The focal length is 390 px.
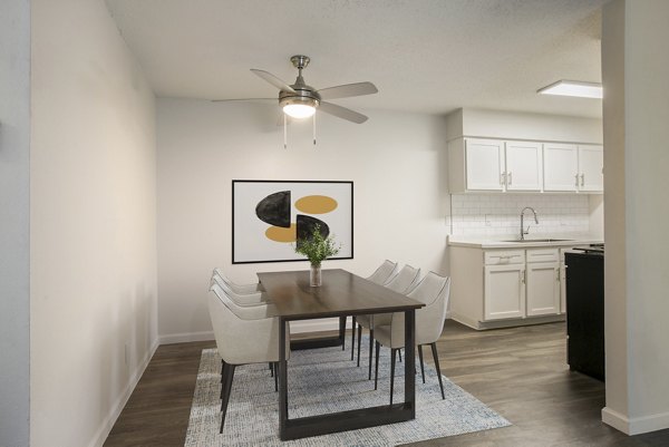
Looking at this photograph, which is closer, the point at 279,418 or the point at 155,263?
the point at 279,418

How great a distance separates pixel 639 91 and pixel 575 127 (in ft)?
10.3

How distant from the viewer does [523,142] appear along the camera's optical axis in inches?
191

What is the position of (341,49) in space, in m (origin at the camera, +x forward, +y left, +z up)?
(2.98, -0.06, 1.33)

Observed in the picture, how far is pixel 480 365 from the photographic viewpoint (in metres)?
3.38

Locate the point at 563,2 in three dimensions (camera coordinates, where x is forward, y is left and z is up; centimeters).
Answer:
(237, -140, 135)

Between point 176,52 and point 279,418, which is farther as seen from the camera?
point 176,52

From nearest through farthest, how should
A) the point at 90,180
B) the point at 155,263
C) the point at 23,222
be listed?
the point at 23,222 → the point at 90,180 → the point at 155,263

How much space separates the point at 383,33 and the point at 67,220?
2.27 metres

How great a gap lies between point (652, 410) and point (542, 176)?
3214 mm

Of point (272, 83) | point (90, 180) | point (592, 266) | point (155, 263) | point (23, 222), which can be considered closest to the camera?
point (23, 222)

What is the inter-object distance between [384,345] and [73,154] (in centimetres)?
215

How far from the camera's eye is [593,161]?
5172 mm

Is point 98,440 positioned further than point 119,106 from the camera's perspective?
No

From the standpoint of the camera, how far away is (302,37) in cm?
278

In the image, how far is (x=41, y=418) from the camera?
1.51 metres

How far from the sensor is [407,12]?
2469 mm

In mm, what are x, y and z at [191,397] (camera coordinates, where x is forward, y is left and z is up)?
(2801, 1034, -1255)

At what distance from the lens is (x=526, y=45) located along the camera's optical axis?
2939 millimetres

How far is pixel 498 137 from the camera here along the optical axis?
4.75 metres

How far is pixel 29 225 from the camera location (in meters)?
1.43

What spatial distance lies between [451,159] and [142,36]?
360 centimetres

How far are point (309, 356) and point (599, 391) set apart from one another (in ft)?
7.57
